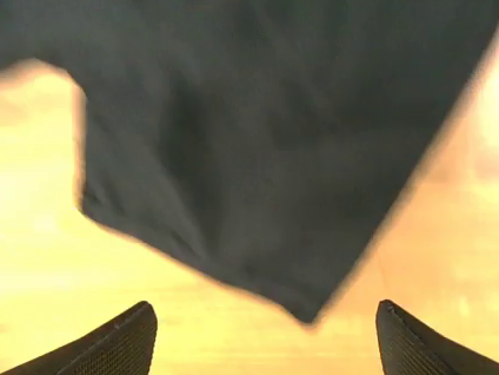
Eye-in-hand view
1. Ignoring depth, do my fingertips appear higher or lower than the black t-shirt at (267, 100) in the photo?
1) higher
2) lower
2) lower
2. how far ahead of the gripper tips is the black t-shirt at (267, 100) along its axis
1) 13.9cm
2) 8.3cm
2) 8.3cm
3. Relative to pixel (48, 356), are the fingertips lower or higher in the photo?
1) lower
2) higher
2) higher
